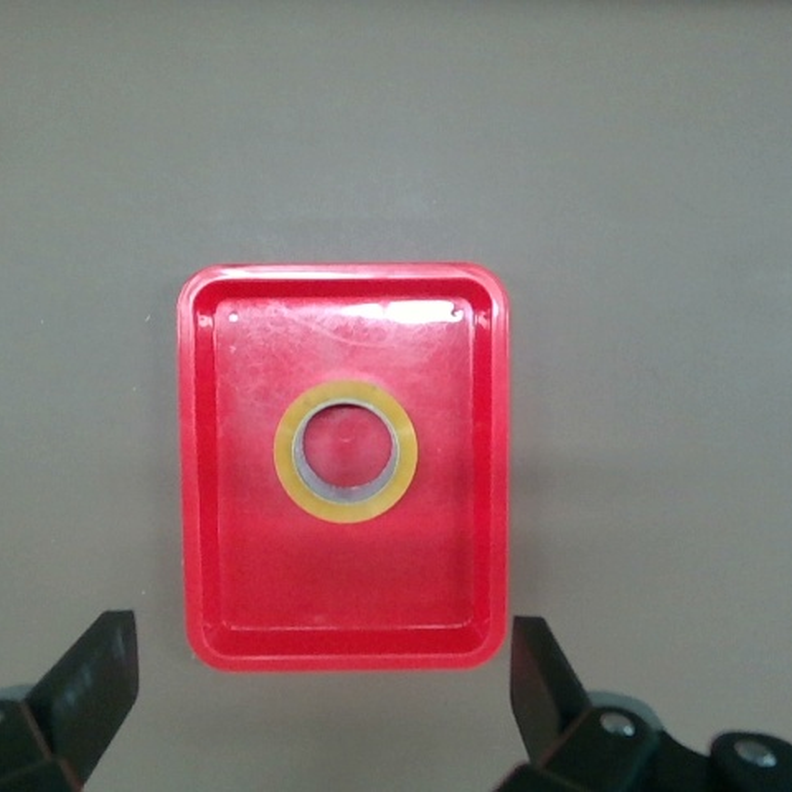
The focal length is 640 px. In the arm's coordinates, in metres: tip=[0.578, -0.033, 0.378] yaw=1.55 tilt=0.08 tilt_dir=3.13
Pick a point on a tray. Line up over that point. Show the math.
Tray: pixel (238, 576)
Going straight down, the gripper lands at: (355, 454)
Offset right in the picture ≈ -0.104 m
Offset up in the picture ≈ -0.104 m
Picture right, in the arm's axes = (cos(yaw), sin(yaw)) = (cos(1.55), sin(1.55)) = (0.021, 1.000)
Picture up, in the arm's axes = (-sin(yaw), cos(yaw)) = (-1.000, 0.021)
Move = offset right · picture right + offset up · picture up = -0.104 · (0.021, 1.000) + (-0.104) · (-1.000, 0.021) = (0.102, -0.106) m
Goal = tip + move = (0.578, -0.033) + (0.102, -0.106) = (0.680, -0.139) m
Distance to move = √(0.102² + (-0.106)²) = 0.147 m
Lined up before moving (within 0.02 m)? 0.147 ≥ 0.02, so no
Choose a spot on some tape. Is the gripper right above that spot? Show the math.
Tape: pixel (345, 451)
Going straight down, the gripper lands at: (355, 454)
Offset right in the picture ≈ -0.009 m
Offset up in the picture ≈ 0.003 m
Picture right, in the arm's axes = (cos(yaw), sin(yaw)) = (cos(1.55), sin(1.55)) = (0.021, 1.000)
Picture up, in the arm's axes = (-sin(yaw), cos(yaw)) = (-1.000, 0.021)
Move = offset right · picture right + offset up · picture up = -0.009 · (0.021, 1.000) + 0.003 · (-1.000, 0.021) = (-0.003, -0.009) m
Goal = tip + move = (0.578, -0.033) + (-0.003, -0.009) = (0.575, -0.042) m
Distance to move = √((-0.003)² + (-0.009)²) = 0.009 m
Lined up (within 0.02 m)? 0.009 < 0.02, so yes
